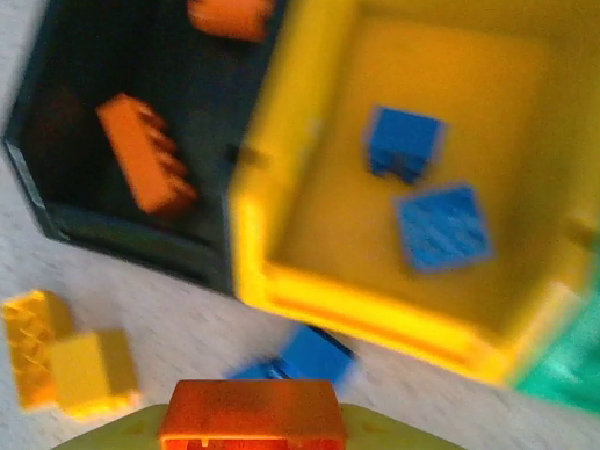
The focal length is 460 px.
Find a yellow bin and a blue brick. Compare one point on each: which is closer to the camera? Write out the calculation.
Yellow bin: at (510, 60), depth ≈ 22.4 cm
Blue brick: at (446, 236), depth ≈ 18.6 cm
Depths: 18.6 < 22.4
Answer: blue brick
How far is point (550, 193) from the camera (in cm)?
16.4
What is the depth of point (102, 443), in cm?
7.4
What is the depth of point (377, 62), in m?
0.24
